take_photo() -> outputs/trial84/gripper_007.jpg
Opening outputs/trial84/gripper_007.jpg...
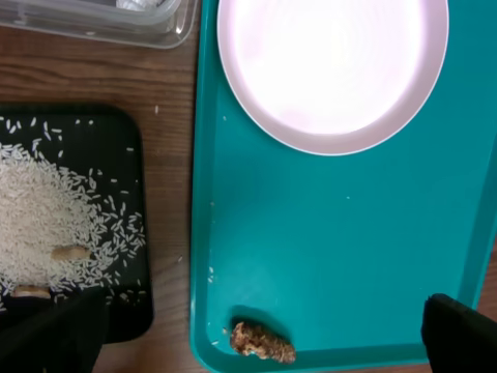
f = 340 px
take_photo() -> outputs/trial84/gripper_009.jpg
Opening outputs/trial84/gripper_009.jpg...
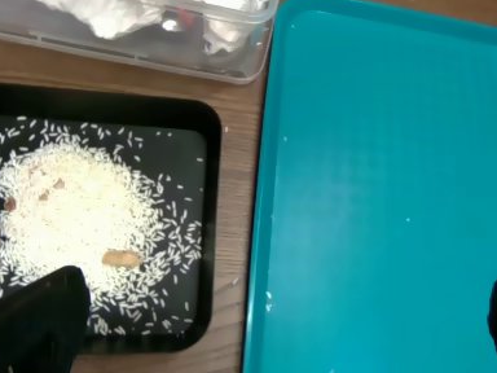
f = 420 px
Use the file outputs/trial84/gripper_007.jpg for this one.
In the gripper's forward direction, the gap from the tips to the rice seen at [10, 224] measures 15.0cm.
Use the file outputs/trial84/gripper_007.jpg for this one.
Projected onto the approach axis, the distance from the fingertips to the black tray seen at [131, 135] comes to 18.4cm.
